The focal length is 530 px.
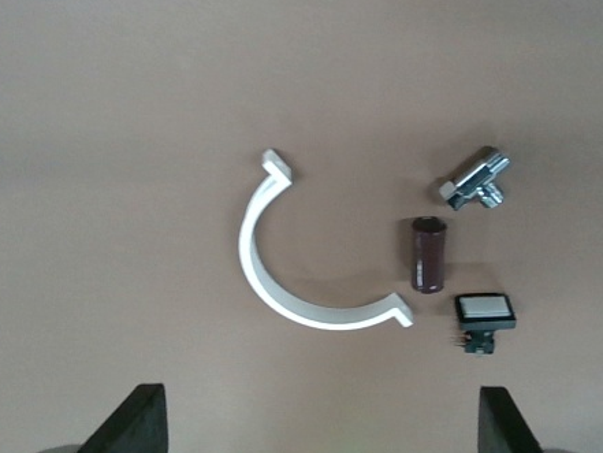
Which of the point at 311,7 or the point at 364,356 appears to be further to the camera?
the point at 364,356

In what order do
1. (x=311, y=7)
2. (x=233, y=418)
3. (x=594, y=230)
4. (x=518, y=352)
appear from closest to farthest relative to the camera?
(x=311, y=7) → (x=594, y=230) → (x=518, y=352) → (x=233, y=418)

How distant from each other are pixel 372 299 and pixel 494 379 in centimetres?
16.2

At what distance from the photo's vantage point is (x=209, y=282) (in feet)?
1.621

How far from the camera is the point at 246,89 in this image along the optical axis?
408 millimetres

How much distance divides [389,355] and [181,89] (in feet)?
1.019

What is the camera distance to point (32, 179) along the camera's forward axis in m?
0.458

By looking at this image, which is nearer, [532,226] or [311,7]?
[311,7]

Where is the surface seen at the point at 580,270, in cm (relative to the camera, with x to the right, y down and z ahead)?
(25.5, 4.0, 46.1)

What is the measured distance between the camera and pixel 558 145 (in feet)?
1.342

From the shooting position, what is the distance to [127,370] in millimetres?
549

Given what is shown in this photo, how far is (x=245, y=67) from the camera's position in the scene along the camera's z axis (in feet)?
1.316

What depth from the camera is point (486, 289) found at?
47.7 centimetres

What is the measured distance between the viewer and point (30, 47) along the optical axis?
1.337 ft

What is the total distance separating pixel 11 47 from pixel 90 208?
0.136m

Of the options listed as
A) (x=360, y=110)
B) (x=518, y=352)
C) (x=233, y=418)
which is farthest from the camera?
(x=233, y=418)

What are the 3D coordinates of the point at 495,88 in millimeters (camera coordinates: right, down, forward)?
(149, -106, 392)

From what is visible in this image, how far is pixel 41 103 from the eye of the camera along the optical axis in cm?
42.7

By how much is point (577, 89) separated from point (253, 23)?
25.1 cm

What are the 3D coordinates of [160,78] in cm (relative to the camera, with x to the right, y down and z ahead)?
(-10.6, -11.2, 41.0)

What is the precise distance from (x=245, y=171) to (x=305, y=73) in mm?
95

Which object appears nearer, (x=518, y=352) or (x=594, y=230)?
(x=594, y=230)

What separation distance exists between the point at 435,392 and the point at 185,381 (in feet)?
0.838
